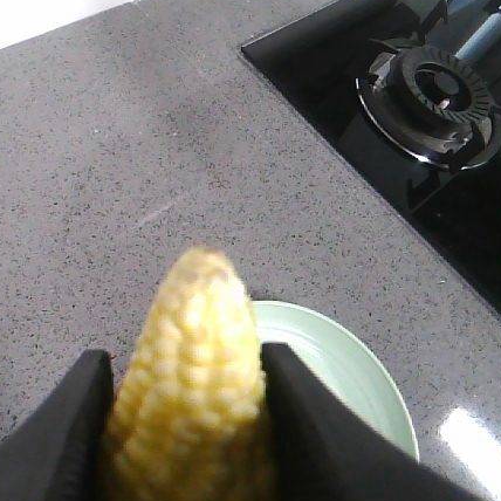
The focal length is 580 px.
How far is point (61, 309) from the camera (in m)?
0.423
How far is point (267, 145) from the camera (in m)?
0.561
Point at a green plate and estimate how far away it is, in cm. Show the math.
Location: (333, 352)
Opposite edges: (260, 301), (410, 418)
Size in pixels = √((410 - 260)² + (418 - 301)²) = 190 px
Physical size ≈ 13.7 cm
Depth = focal length · physical size / size in pixels = 580 · 13.7 / 190 = 41.8 cm
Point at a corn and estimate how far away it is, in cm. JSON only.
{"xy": [187, 468], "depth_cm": 8.6}
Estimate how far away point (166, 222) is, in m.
0.486
